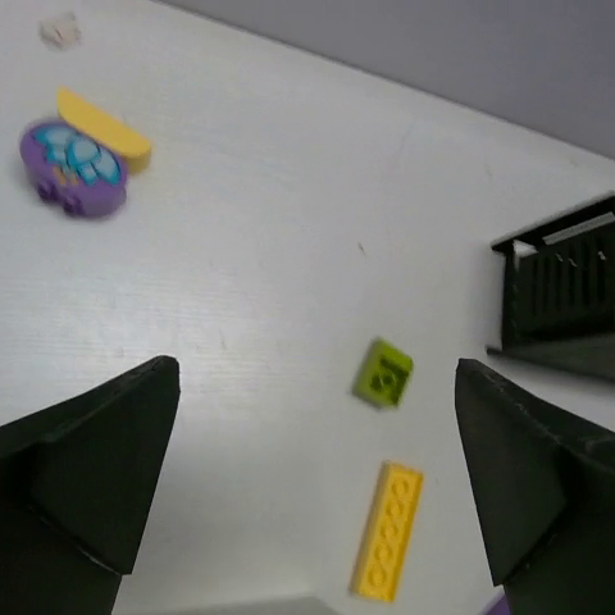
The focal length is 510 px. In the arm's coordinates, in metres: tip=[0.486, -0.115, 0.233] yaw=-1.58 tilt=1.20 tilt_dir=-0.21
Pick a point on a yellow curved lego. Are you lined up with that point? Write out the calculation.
Yellow curved lego: pixel (81, 114)
Where the gripper would land if lowered vertically: (182, 413)
Gap right in the picture ≈ -0.085 m
Gap up in the picture ≈ 0.179 m
Picture right, in the arm's axes = (cos(yaw), sin(yaw)) = (cos(-1.58), sin(-1.58)) = (-0.009, -1.000)
Picture up, in the arm's axes = (-sin(yaw), cos(yaw)) = (1.000, -0.009)
Move = gap right × picture right + gap up × picture up = -0.085 × (-0.009, -1.000) + 0.179 × (1.000, -0.009) = (0.180, 0.083) m
New position = tip + move = (0.486, -0.115) + (0.180, 0.083) = (0.666, -0.032) m
Length of the move = √(0.180² + 0.083²) = 0.198 m
Lined up (within 0.02 m)? 0.198 ≥ 0.02, so no
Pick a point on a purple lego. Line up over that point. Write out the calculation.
Purple lego: pixel (78, 173)
Where the gripper would land if lowered vertically: (182, 413)
Gap right in the picture ≈ -0.081 m
Gap up in the picture ≈ 0.139 m
Picture right, in the arm's axes = (cos(yaw), sin(yaw)) = (cos(-1.58), sin(-1.58)) = (-0.009, -1.000)
Picture up, in the arm's axes = (-sin(yaw), cos(yaw)) = (1.000, -0.009)
Move = gap right × picture right + gap up × picture up = -0.081 × (-0.009, -1.000) + 0.139 × (1.000, -0.009) = (0.140, 0.080) m
New position = tip + move = (0.486, -0.115) + (0.140, 0.080) = (0.626, -0.035) m
Length of the move = √(0.140² + 0.080²) = 0.161 m
Lined up before the move (within 0.02 m)? 0.161 ≥ 0.02, so no
